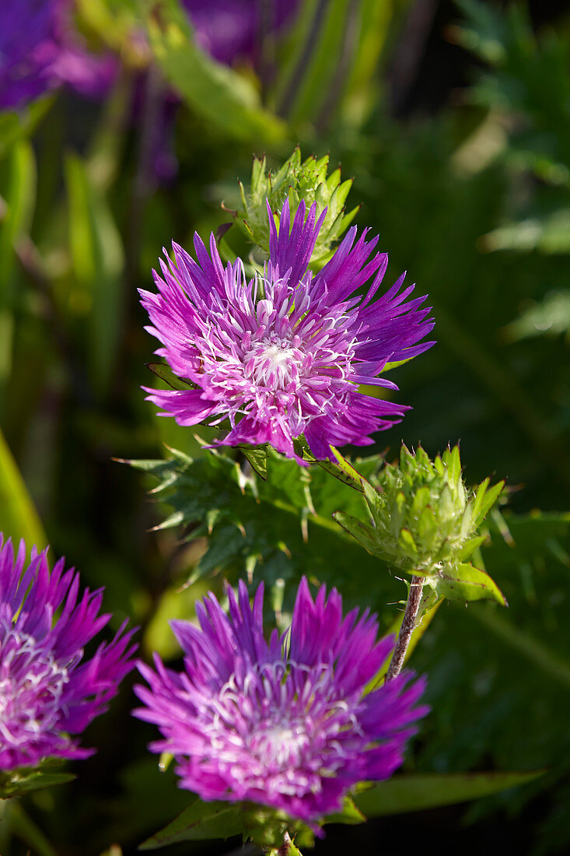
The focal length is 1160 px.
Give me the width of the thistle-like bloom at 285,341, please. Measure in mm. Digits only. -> 63
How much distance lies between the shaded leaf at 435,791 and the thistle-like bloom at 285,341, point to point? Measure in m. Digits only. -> 0.121
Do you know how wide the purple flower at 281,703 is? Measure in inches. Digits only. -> 2.3
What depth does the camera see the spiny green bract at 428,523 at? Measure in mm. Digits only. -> 230
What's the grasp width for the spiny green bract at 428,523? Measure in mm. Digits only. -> 36
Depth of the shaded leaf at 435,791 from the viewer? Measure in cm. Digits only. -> 29.3
